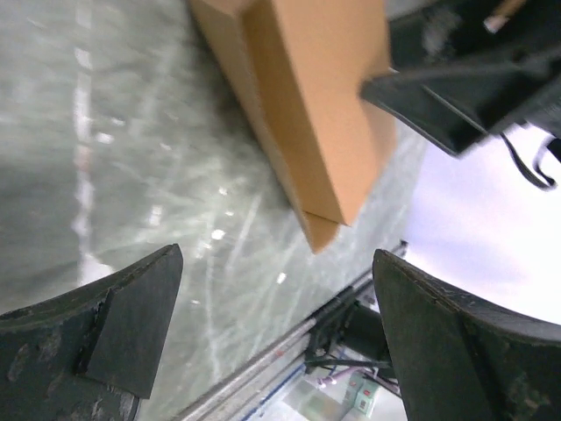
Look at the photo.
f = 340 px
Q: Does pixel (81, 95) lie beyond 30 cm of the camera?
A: no
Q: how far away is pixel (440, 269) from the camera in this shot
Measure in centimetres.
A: 68.5 cm
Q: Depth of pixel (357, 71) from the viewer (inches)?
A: 7.7 in
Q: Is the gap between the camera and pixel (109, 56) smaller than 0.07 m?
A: no
